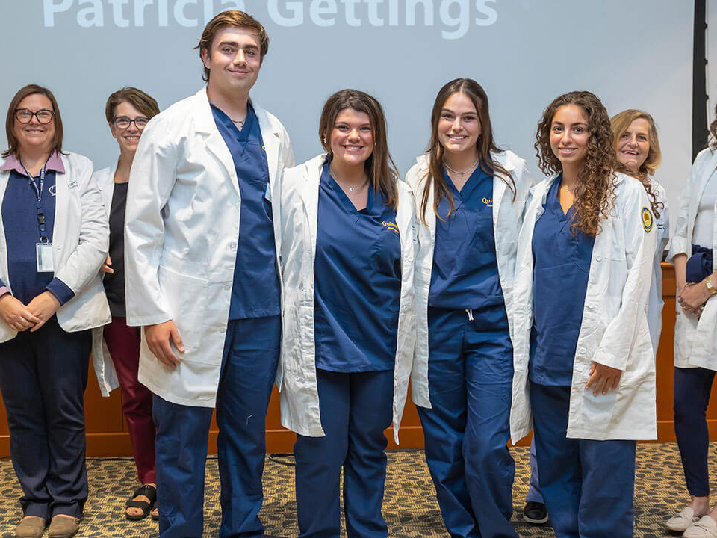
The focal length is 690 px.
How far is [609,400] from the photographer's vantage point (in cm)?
208

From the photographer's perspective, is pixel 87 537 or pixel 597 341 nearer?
pixel 597 341

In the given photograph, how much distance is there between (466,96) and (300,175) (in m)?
0.59

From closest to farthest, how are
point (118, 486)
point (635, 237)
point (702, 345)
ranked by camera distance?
point (635, 237), point (702, 345), point (118, 486)

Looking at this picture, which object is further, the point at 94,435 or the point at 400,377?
the point at 94,435

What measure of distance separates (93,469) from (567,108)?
264cm

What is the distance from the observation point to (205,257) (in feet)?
7.06

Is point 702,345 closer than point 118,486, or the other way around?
point 702,345

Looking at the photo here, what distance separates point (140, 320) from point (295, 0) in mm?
1990

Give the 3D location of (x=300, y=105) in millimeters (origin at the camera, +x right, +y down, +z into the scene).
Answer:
(-286, -812, 3470)

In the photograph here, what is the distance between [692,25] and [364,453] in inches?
109

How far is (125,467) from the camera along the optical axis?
3.32 m

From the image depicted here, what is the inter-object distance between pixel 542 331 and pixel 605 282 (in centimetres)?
25

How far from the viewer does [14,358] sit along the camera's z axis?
266 centimetres

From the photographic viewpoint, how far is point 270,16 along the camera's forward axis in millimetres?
3409

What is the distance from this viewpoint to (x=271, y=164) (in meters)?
2.27

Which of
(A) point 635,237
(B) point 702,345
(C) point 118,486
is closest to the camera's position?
(A) point 635,237

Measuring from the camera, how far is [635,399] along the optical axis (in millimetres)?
2096

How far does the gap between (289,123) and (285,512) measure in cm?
183

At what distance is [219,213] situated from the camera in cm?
216

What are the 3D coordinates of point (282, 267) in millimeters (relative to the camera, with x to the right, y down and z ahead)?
(-253, -4, 2339)

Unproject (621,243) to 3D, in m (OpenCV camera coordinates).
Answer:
(0.80, -0.08, 2.07)

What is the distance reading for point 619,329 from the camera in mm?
2034
